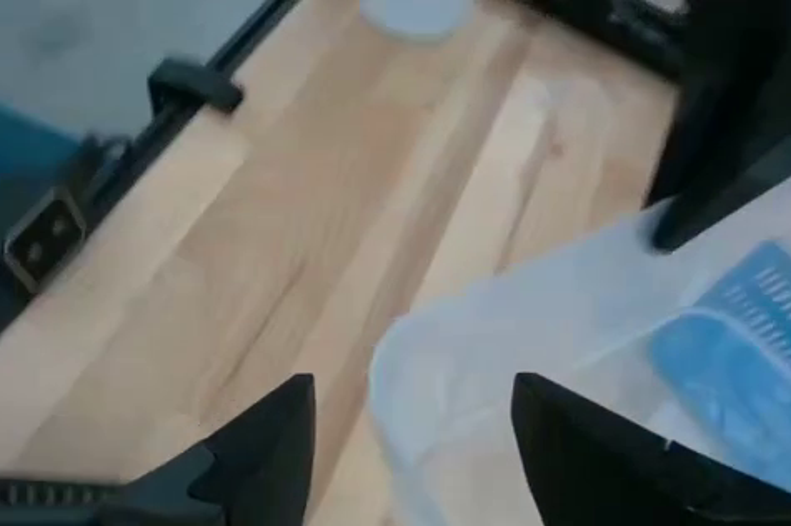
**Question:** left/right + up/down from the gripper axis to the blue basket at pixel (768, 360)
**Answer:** right: 260 mm / down: 105 mm

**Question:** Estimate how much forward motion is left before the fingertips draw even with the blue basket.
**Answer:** approx. 224 mm

